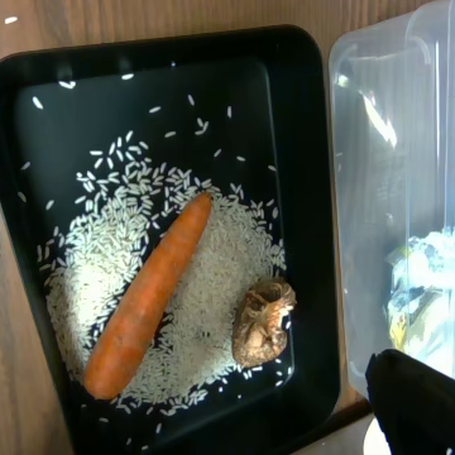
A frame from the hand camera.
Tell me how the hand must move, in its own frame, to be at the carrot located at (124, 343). left by 1 inch, down by 3 inches, forward by 4 inches
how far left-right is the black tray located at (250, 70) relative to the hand right by 2 inches
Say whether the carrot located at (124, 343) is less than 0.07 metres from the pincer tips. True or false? false
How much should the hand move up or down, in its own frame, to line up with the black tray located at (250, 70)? up by 2 inches
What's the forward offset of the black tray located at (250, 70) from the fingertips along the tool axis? approx. 8 inches
